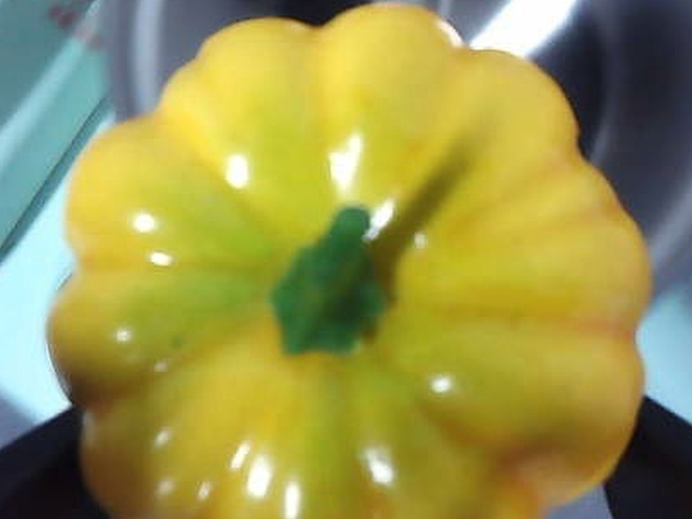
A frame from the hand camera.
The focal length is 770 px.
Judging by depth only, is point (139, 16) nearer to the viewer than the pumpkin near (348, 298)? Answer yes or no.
no
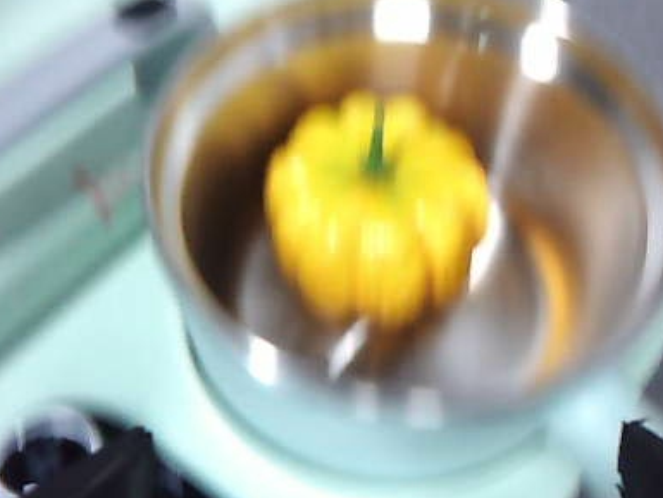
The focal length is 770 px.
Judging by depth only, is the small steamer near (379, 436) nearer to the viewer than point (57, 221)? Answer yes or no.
yes
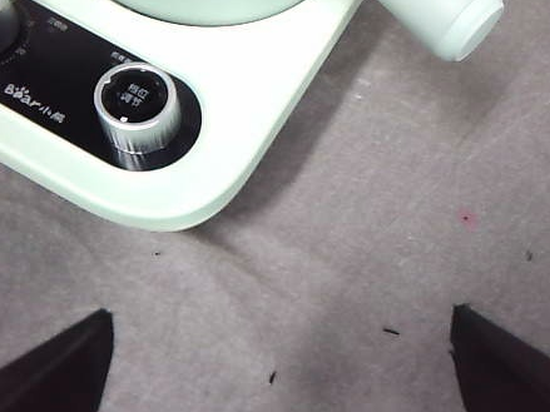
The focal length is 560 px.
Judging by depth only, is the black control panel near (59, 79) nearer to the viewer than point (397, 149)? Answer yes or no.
yes
